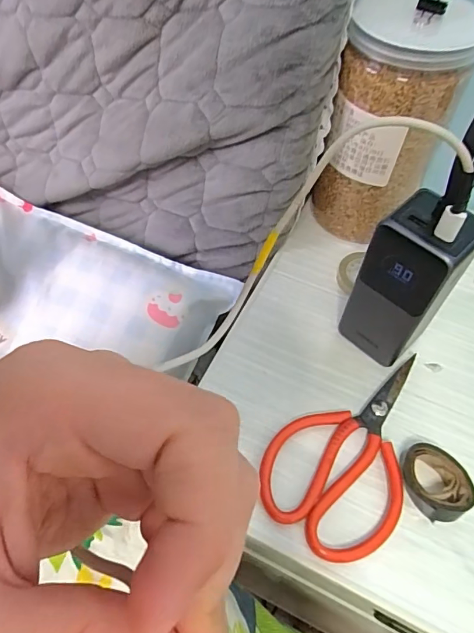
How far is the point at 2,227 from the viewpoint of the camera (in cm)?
48.8

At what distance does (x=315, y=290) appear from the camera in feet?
1.363

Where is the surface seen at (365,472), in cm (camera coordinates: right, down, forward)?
(9.1, 11.0, 32.1)

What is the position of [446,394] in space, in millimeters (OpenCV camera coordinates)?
(167, 62, 362)

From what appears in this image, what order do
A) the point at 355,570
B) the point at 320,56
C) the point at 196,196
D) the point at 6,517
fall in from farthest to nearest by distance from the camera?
the point at 196,196 → the point at 320,56 → the point at 355,570 → the point at 6,517

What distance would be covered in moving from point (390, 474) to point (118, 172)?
0.343m

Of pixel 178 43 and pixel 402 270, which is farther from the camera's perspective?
pixel 178 43

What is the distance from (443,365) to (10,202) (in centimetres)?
47.7

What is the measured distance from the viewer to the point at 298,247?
1.456 ft

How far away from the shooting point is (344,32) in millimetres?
327

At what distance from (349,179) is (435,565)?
300 mm

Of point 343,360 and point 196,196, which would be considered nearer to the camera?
point 343,360

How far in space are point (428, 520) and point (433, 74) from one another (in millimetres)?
304

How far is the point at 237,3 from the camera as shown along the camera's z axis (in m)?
0.316

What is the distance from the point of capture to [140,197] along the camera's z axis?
463 mm

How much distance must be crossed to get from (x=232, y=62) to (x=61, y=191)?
0.239m

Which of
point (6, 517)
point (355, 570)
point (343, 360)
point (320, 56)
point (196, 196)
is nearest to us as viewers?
point (6, 517)

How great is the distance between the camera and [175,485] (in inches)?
3.50

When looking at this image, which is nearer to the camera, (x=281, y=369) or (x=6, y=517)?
(x=6, y=517)

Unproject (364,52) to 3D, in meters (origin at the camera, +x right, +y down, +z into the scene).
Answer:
(0.092, -0.189, 0.328)

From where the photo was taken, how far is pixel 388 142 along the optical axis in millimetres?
353

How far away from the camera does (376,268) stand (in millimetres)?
305
